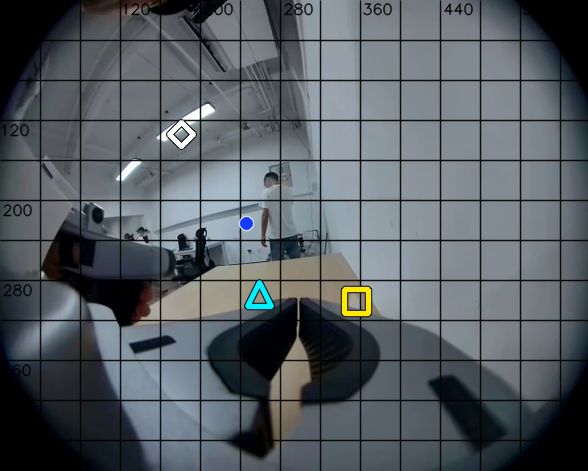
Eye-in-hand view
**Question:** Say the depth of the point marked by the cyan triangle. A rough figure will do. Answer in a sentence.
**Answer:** The camera is separated from the point marked by the cyan triangle by 0.54 m.

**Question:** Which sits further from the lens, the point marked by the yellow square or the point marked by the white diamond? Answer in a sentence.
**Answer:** Measured from the camera, the farther of the point marked by the white diamond and the point marked by the yellow square is the point marked by the white diamond.

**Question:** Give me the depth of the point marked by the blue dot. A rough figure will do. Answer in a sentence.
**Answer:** The estimated depth of the point marked by the blue dot from the camera is 3.18 m.

